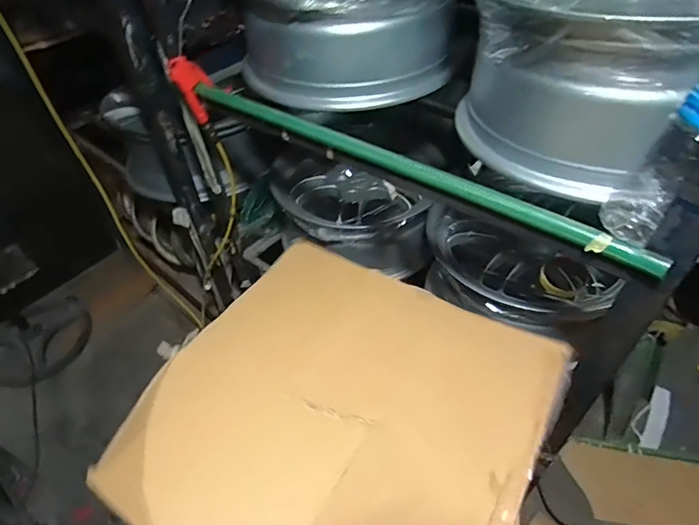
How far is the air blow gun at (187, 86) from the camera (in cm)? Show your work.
Edges: (170, 59), (209, 122)
Real size ≈ 14.4 cm
Apparent size = √((209 - 170)² + (122 - 59)²) = 74 px
Focal length ≈ 450 px
Distance from the camera = focal length × real size / apparent size = 450 × 14.4 / 74 = 87.6 cm
